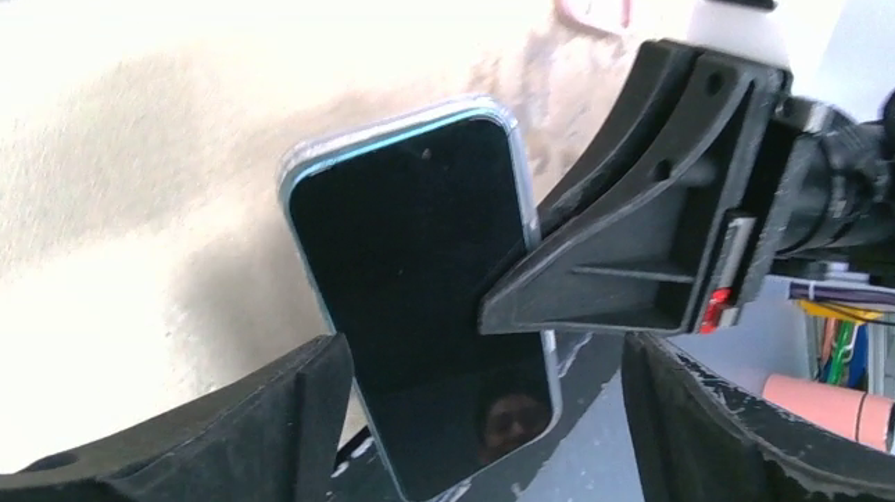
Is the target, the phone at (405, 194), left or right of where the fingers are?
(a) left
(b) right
a

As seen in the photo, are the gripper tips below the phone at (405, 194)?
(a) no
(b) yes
b

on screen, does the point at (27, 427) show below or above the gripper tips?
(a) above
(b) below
b

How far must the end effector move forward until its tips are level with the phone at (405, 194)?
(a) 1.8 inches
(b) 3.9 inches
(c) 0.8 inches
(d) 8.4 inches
a

